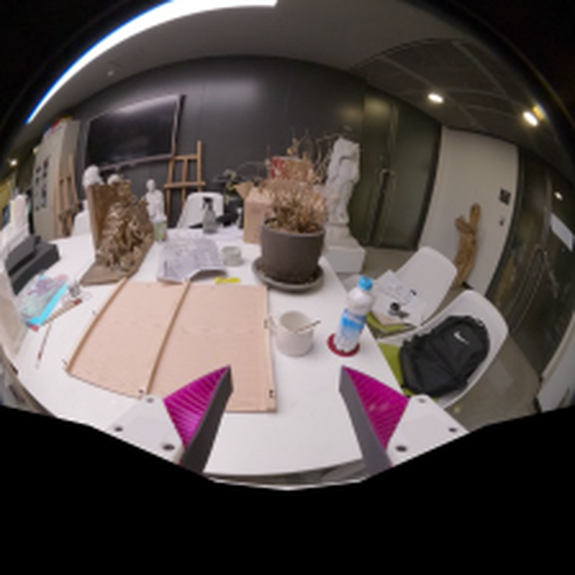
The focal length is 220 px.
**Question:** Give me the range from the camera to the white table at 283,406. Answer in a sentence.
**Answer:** I'd estimate 41.2 cm.

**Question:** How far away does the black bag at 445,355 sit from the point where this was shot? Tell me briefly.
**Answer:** About 74.7 cm.

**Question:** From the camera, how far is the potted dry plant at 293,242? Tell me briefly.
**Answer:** Roughly 69.6 cm.

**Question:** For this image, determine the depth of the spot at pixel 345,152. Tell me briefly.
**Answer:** Approximately 202.2 cm.

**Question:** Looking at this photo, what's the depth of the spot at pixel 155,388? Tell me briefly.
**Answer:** Roughly 38.3 cm from the viewpoint.

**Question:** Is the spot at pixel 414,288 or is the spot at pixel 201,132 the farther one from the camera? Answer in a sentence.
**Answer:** It would be the spot at pixel 201,132.

